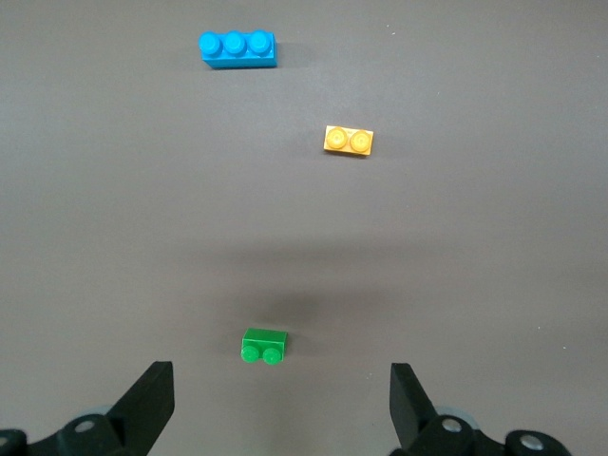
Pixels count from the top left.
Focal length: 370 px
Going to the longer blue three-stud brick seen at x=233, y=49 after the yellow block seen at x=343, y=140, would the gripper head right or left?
left

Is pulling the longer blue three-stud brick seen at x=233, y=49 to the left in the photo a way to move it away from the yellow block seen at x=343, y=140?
yes

